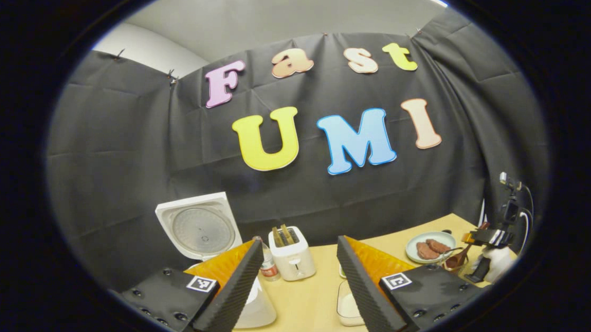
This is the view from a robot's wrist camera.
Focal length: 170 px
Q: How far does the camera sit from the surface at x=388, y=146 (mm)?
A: 757 mm.
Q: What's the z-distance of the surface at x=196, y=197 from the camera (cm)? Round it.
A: 44 cm.
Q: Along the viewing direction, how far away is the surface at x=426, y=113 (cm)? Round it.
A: 69 cm.
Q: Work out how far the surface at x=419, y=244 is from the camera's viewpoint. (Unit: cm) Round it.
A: 39 cm.
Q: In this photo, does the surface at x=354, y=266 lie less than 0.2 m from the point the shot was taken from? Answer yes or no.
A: Yes.
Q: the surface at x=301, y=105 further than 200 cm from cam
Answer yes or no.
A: No.
